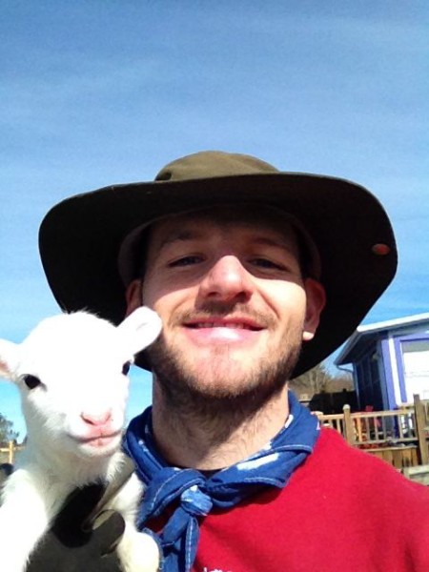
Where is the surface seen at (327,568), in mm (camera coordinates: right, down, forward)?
(395, 987, 2482)

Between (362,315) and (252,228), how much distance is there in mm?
1179

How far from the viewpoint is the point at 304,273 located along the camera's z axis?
3482 millimetres

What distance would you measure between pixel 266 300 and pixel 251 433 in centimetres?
57

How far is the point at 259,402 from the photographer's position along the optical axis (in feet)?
9.85

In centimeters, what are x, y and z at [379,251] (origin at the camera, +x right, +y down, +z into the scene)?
(83, -17, 356)

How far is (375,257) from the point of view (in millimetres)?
3617

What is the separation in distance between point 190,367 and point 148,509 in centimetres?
58

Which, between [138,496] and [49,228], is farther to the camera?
[49,228]

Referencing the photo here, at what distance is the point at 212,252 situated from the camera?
3076 mm

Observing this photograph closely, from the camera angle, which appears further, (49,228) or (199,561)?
(49,228)

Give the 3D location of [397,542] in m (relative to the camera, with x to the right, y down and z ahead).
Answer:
(0.64, 0.90, 2.50)

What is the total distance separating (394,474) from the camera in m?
2.82

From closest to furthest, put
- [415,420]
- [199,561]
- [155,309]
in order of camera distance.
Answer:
[199,561], [155,309], [415,420]

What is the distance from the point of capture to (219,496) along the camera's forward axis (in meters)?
2.72

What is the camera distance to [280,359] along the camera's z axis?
2.99 m

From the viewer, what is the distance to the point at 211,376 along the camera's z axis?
2.89 metres

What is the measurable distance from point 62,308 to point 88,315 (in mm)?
1216

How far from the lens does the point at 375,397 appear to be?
77.7 ft

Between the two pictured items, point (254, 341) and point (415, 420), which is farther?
point (415, 420)

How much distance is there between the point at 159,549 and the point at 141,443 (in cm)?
57

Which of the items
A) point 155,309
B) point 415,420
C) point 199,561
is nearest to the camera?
point 199,561

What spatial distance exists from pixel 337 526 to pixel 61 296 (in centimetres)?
204
